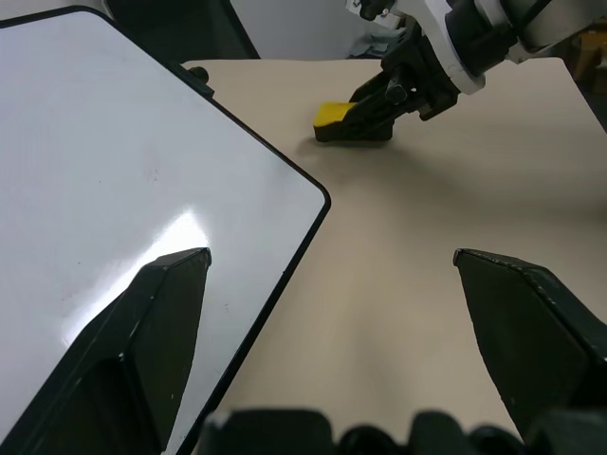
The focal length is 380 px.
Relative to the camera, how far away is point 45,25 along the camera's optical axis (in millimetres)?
209

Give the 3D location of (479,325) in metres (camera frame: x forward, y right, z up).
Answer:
(0.090, 0.042, -0.023)

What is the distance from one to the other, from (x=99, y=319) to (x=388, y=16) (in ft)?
0.938

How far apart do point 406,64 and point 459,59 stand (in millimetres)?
40

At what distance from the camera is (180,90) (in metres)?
0.242

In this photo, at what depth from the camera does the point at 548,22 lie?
0.228 metres

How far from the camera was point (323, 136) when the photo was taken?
0.361 metres

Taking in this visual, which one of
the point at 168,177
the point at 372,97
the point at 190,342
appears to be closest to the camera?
the point at 190,342

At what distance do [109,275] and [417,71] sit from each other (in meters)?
0.252

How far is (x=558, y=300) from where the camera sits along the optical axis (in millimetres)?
66

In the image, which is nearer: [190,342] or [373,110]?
[190,342]

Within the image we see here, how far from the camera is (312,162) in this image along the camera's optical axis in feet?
1.190

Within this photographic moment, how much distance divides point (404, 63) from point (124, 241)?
0.237 meters

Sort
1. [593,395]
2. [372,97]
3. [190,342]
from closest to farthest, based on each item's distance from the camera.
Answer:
[593,395] → [190,342] → [372,97]

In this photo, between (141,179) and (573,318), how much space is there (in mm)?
182

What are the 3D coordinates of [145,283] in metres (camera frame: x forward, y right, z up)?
(0.070, -0.030, -0.010)

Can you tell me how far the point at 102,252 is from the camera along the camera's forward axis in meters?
0.156

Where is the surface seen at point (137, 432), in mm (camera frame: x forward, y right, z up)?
(65, -29, -36)

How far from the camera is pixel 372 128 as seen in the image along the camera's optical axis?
336 millimetres

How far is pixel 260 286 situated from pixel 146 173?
0.082 metres

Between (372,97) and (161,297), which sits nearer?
(161,297)

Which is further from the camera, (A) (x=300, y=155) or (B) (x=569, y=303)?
(A) (x=300, y=155)

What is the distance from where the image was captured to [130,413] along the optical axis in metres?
0.063
